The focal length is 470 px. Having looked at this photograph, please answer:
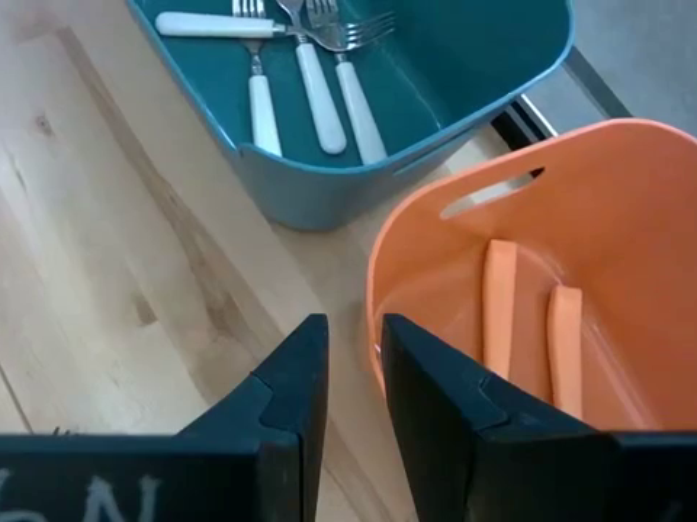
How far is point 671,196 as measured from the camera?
0.246 meters

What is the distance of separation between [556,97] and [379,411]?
4.856 feet

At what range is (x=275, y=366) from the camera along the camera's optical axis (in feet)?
0.253

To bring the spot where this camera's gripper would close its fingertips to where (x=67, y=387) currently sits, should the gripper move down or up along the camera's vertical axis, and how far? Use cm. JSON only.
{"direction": "down", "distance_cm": 5.3}

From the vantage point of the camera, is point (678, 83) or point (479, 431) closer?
point (479, 431)

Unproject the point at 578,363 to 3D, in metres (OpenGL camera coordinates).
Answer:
(0.139, -0.062, -0.295)

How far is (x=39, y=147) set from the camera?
0.293m

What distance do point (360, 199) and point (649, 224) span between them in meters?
0.155

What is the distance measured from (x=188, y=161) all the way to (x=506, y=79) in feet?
0.666

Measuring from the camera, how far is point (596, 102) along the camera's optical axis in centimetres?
151.3

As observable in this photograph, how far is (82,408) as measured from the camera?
253 mm

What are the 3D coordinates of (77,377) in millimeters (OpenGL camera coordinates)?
(-152, -66, -257)

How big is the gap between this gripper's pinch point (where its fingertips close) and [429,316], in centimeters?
19.6

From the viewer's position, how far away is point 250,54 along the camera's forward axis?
1.099 ft

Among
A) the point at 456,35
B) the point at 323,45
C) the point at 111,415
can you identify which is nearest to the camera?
the point at 111,415

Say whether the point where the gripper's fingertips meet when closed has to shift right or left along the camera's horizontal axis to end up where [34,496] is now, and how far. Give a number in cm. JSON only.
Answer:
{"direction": "left", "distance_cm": 2.6}

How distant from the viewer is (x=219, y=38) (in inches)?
13.24

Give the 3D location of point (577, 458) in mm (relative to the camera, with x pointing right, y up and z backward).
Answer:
(21, -18, -45)

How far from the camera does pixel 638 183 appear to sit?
0.252m

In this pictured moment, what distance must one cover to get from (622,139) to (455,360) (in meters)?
0.202

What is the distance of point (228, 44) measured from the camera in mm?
336

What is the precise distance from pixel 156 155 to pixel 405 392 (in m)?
0.273

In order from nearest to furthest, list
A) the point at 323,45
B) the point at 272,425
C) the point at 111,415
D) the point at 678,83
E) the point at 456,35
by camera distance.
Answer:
the point at 272,425
the point at 111,415
the point at 456,35
the point at 323,45
the point at 678,83

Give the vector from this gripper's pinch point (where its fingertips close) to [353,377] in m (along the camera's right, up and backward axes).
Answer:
(-0.002, -0.052, -0.175)

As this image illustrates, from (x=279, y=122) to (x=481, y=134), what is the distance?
0.150 metres

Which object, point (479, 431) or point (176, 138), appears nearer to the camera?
point (479, 431)

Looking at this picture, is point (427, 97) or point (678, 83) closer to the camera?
point (427, 97)
